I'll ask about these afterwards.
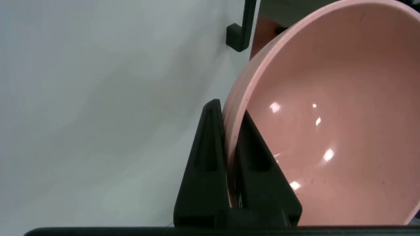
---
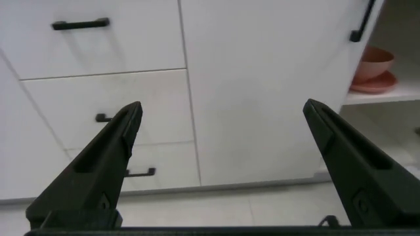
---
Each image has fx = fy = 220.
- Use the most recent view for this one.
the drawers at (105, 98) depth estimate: 51.9 cm
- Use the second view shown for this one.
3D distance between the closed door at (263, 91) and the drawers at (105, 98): 38.1 cm
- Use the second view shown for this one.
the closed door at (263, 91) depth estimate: 52.1 cm
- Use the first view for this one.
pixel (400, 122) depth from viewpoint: 15.6 cm
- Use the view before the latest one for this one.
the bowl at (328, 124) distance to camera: 17.2 cm
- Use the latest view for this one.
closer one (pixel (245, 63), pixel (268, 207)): pixel (245, 63)
